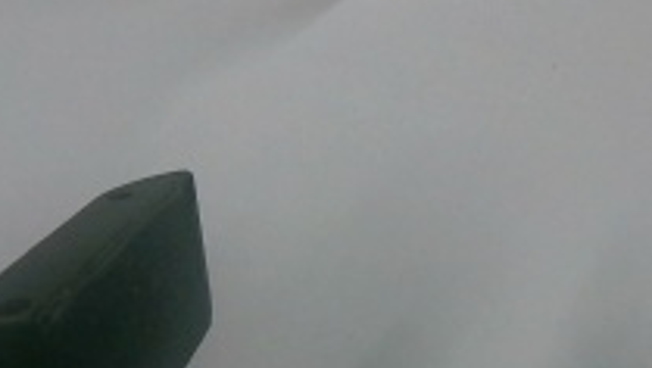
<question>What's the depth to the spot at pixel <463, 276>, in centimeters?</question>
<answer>14.5 cm.</answer>
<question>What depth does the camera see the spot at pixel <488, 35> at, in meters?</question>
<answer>0.202 m.</answer>
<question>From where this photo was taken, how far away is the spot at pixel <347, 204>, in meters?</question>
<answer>0.160 m.</answer>
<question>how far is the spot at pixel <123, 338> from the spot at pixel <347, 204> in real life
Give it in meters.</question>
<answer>0.084 m.</answer>
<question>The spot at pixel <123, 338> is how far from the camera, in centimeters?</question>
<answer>8.1 cm.</answer>
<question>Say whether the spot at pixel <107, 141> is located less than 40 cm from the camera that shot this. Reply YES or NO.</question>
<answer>YES.</answer>
